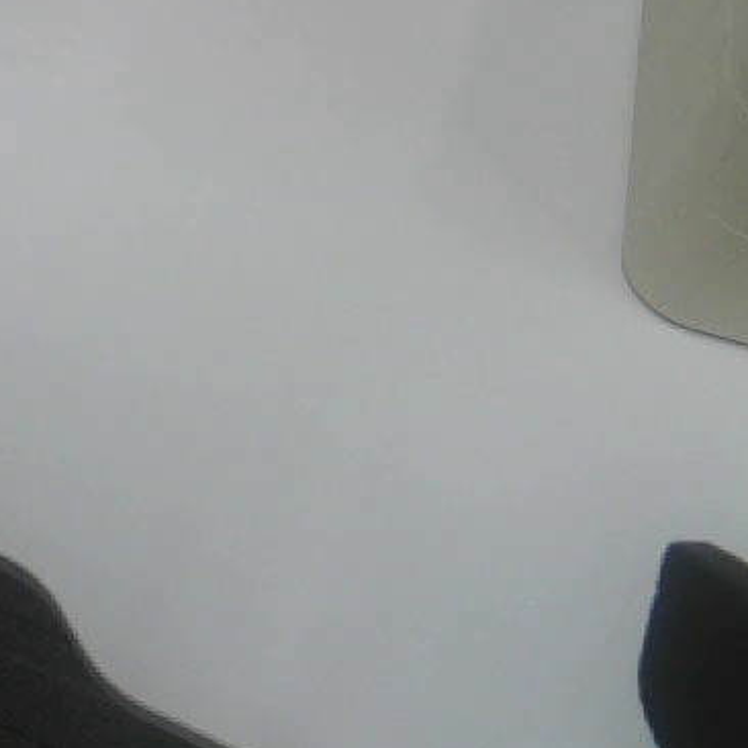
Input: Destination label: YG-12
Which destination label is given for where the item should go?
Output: YG-12
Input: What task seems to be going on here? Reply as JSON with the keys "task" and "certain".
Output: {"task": "unclear; the gripper may be nearing an object on a pale surface", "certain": false}
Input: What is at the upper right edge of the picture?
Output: It is a dull greenish-beige object with a rounded corner, only partly in view.
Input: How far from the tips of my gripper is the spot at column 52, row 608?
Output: ~0.235 meters
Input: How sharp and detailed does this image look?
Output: The image is rather soft and low in detail.
